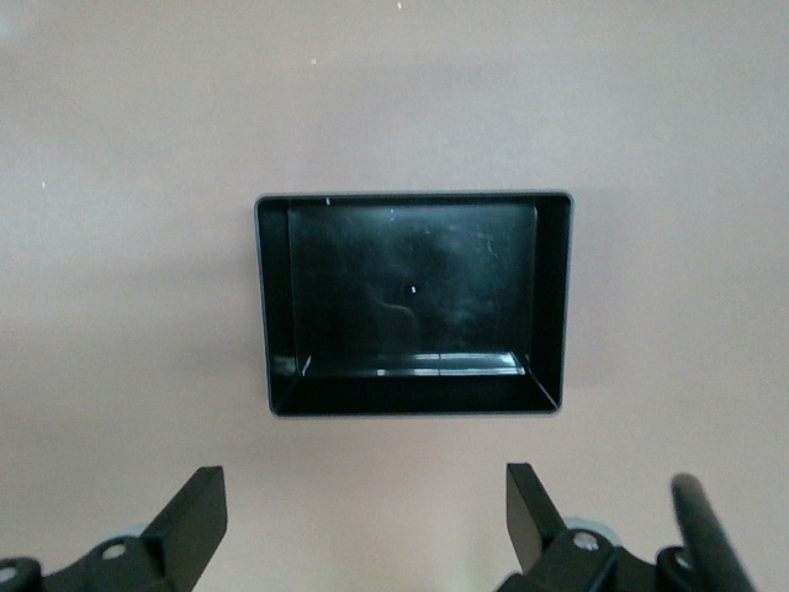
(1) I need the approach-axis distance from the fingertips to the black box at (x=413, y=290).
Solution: 44.2 cm.
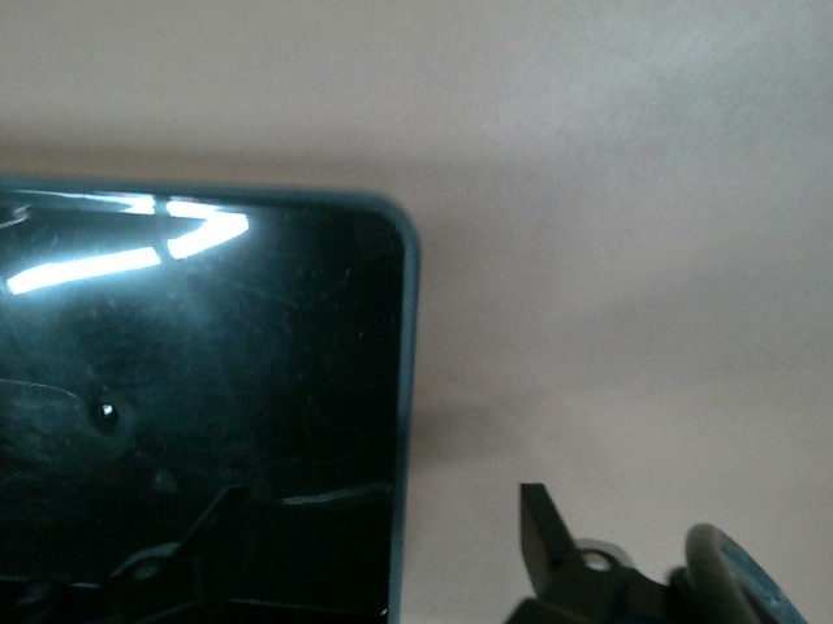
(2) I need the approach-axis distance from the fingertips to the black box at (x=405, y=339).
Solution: 6.2 cm.
